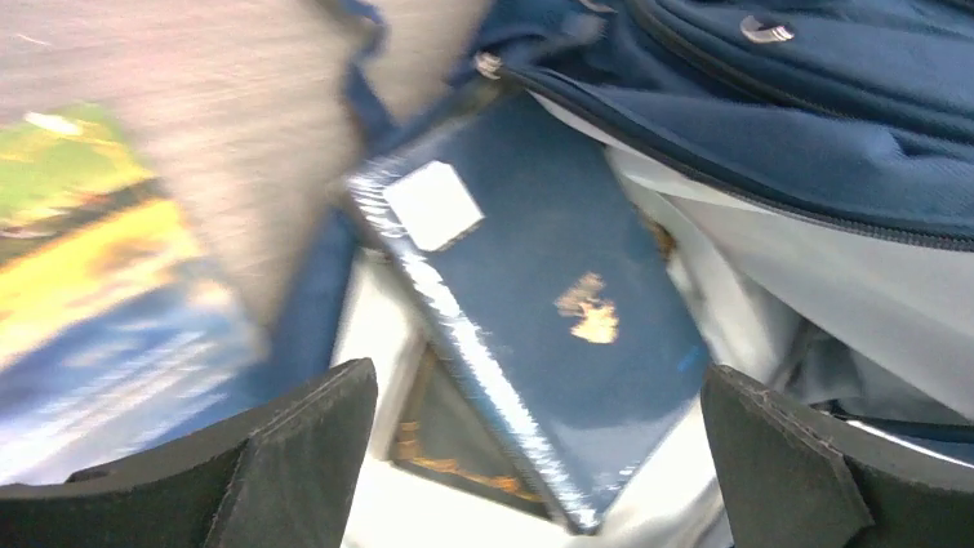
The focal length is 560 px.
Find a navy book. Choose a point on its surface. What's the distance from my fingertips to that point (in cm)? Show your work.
Where the fingertips would meet: pixel (535, 374), depth ≈ 14.9 cm
Navy book: pixel (496, 210), depth ≈ 28.6 cm
Forward = object depth − fingertip depth = 28.6 − 14.9 = 13.7 cm
Right of the fingertips ≈ -2.3 cm
Down from the fingertips ≈ -6.7 cm
Total distance = √(forward² + right² + down²) = √(13.7² + (-2.3)² + (-6.7)²) = 15.4 cm
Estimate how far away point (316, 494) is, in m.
0.111
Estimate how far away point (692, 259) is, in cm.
37.2
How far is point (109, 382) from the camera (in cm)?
23.5
